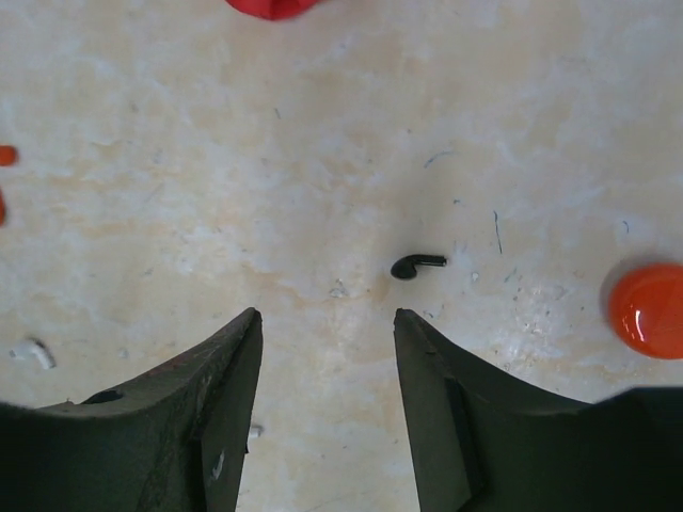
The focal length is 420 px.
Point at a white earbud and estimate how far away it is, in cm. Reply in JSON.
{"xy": [32, 352], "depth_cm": 32.6}
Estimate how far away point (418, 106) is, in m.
0.243
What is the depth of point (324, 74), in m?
0.254
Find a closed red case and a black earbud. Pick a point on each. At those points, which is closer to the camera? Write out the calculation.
Closed red case: pixel (648, 309), depth ≈ 20.9 cm
Black earbud: pixel (414, 265), depth ≈ 25.0 cm
Compare the depths: 20.9 < 25.0
Closer: closed red case
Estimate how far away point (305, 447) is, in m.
0.278
